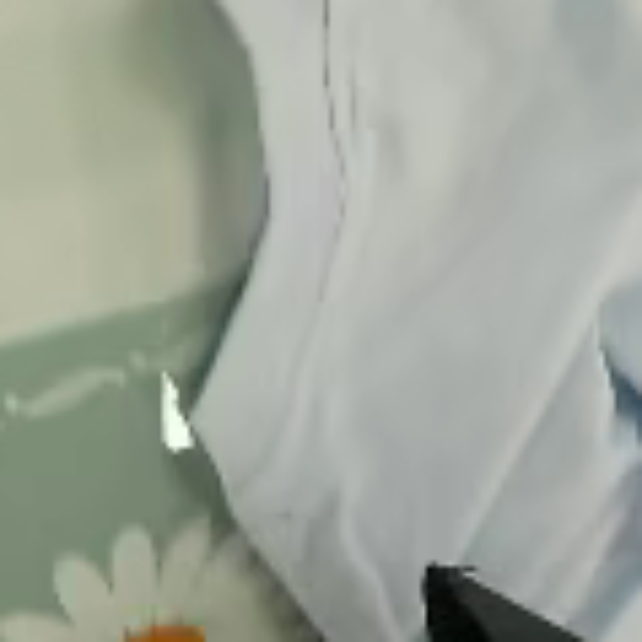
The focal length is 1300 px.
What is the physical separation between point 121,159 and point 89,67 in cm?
2.3

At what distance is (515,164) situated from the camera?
37.0 centimetres

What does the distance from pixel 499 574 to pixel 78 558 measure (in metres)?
0.146

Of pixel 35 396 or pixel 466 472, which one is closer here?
pixel 35 396

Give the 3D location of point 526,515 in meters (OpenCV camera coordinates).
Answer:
(0.065, 0.062, 0.416)

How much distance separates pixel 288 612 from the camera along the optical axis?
40.5cm

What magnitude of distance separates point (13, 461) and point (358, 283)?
105 millimetres

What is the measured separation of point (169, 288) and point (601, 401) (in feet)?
0.497

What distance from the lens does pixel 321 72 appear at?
322 mm

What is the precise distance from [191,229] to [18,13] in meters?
0.070

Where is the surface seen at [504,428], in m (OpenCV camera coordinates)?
(0.055, 0.032, 0.392)

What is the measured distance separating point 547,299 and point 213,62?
0.143m

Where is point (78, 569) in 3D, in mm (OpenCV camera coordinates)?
(-66, 68, 348)

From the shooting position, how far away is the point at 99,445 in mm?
333

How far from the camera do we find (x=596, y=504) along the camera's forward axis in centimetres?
42.4

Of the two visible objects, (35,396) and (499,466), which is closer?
(35,396)

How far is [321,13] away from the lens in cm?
31.6

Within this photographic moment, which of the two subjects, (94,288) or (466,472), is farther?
(466,472)

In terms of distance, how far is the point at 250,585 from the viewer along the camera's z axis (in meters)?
0.389

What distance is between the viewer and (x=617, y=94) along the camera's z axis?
0.380 m

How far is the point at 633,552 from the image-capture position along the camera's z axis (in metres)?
0.455
